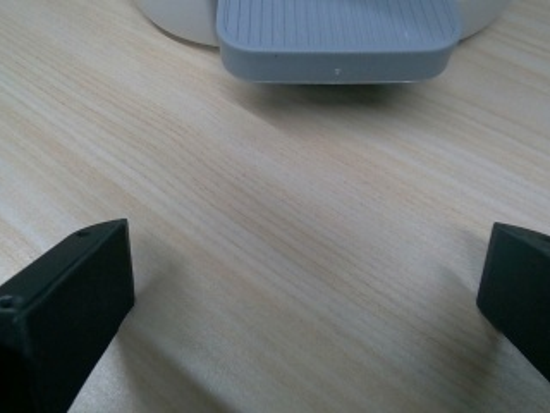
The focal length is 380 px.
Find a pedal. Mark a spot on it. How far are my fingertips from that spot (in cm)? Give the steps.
Where the fingertips would meet: pixel (297, 228), depth ≈ 11.2 cm
Pedal: pixel (337, 38), depth ≈ 9.9 cm
Ahead = object depth - fingertip depth = 9.9 - 11.2 = -1.3 cm
Right of the fingertips ≈ 1.0 cm
Down from the fingertips ≈ -5.1 cm
Total distance = √(ahead² + right² + down²) = √((-1.3)² + 1.0² + (-5.1)²) = 5.4 cm
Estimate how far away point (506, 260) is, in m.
0.076
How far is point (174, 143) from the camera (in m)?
0.122
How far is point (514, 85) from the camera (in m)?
0.134
